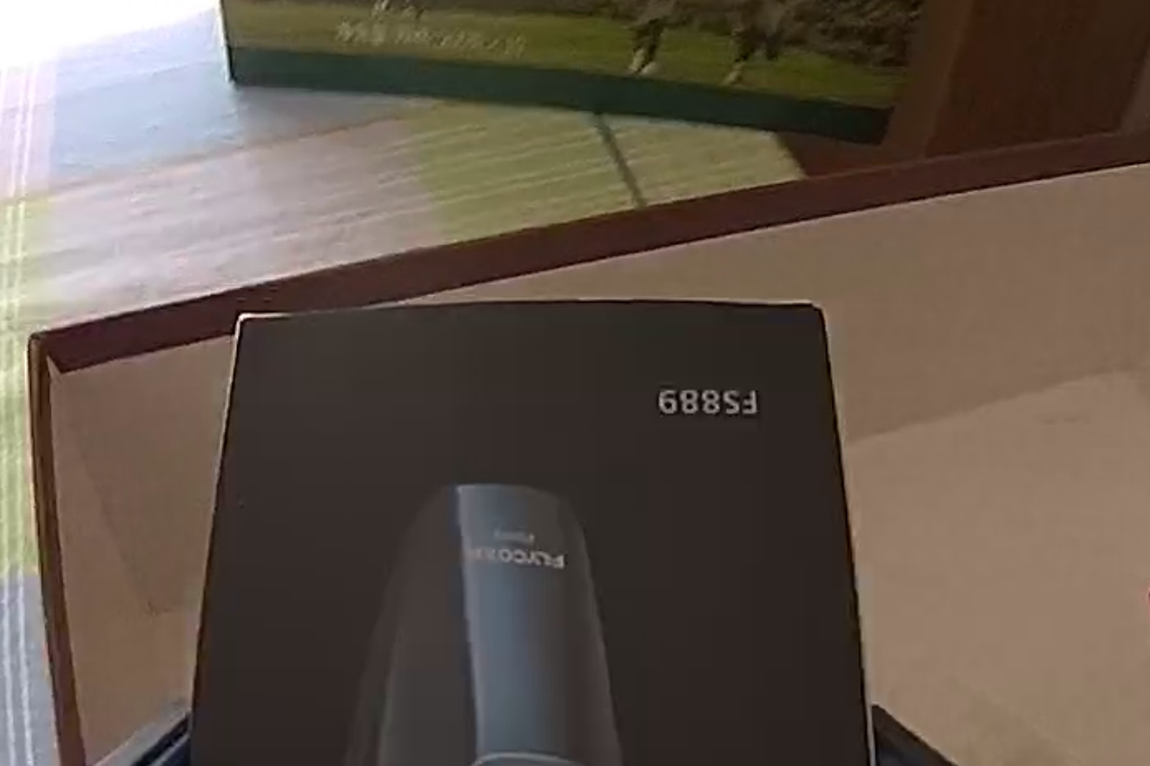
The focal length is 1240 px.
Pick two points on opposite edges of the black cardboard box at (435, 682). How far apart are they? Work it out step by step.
Actual span: about 7.4 cm
Edges: (196, 677), (865, 691)
Apparent span = sqrt((865 - 196)^2 + (691 - 677)^2) = 669 px
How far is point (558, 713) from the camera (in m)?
0.124
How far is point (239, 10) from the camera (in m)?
0.467
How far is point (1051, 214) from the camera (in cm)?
32.0
